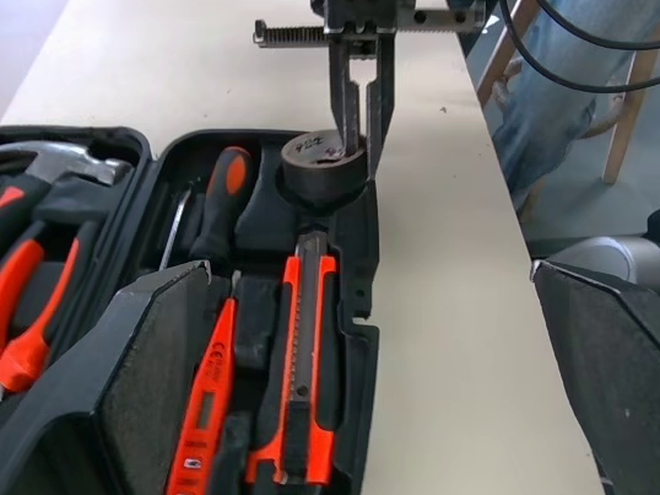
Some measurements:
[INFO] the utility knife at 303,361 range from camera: 23.1 centimeters.
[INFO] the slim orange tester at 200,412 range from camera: 21.6 centimeters.
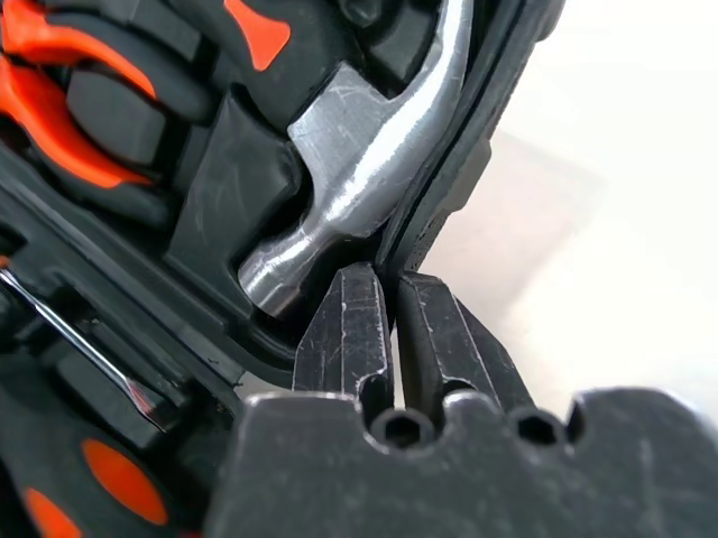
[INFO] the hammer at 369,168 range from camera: 10.2 centimeters.
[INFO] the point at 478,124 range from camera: 8.7 centimeters.
